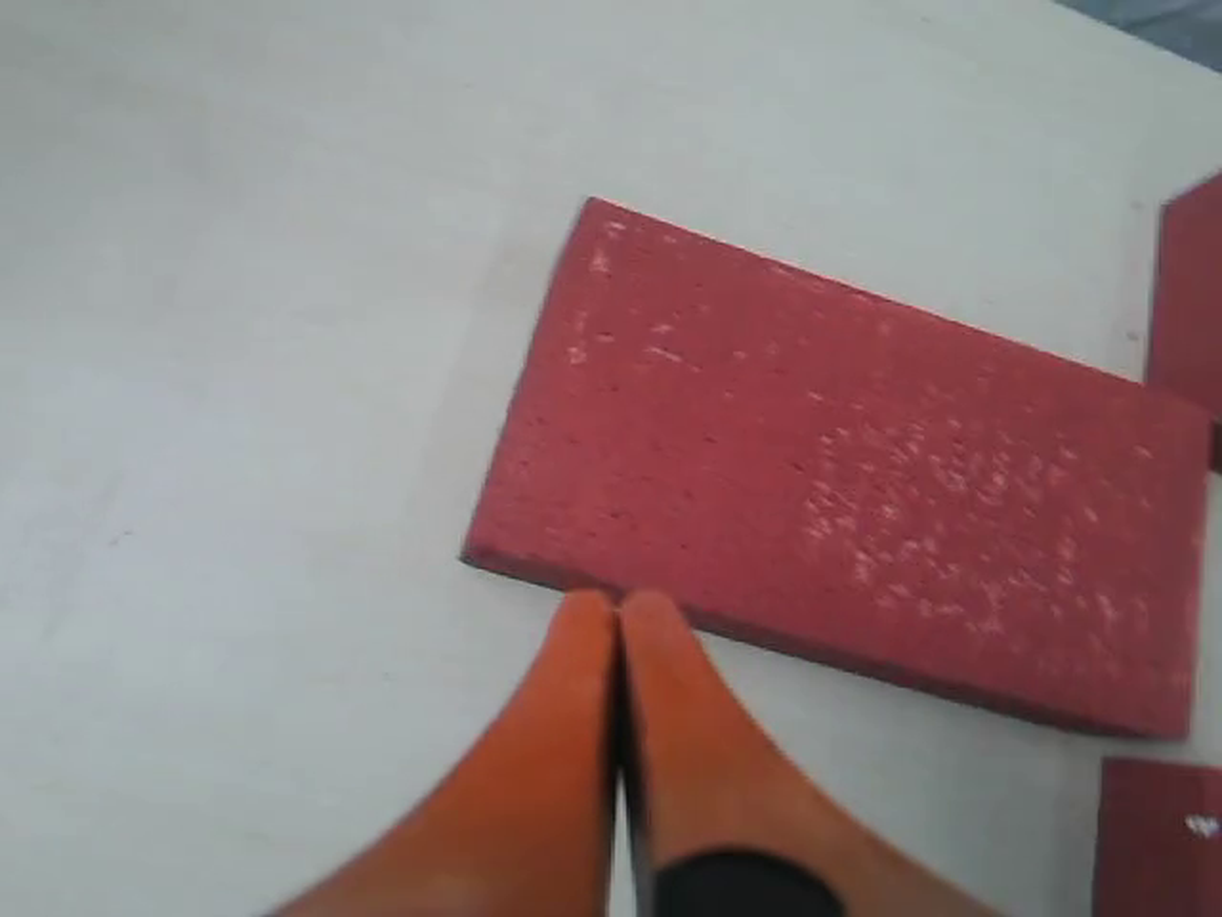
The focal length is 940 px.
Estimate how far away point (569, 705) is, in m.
0.087
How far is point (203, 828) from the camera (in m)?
0.276
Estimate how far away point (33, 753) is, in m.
0.271
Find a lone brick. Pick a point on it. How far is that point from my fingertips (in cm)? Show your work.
Where the fingertips would meet: at (620, 666), depth ≈ 12.0 cm
Lone brick: at (858, 497), depth ≈ 30.3 cm
Ahead = object depth - fingertip depth = 30.3 - 12.0 = 18.3 cm
Right of the fingertips ≈ 7.9 cm
Down from the fingertips ≈ -0.6 cm
Total distance = √(ahead² + right² + down²) = √(18.3² + 7.9² + (-0.6)²) = 19.9 cm
